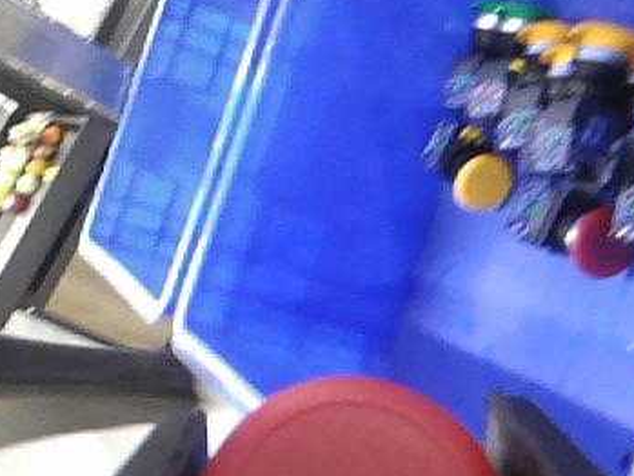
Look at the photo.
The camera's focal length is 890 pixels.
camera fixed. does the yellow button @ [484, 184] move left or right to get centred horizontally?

left

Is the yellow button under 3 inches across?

yes

